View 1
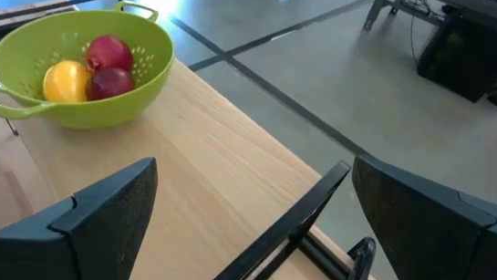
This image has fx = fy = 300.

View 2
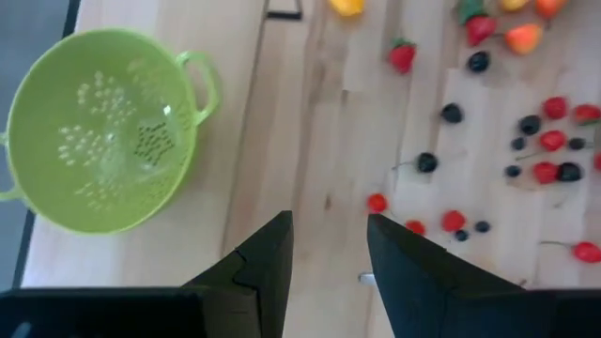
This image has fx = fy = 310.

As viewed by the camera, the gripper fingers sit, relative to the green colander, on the right.
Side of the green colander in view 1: left.
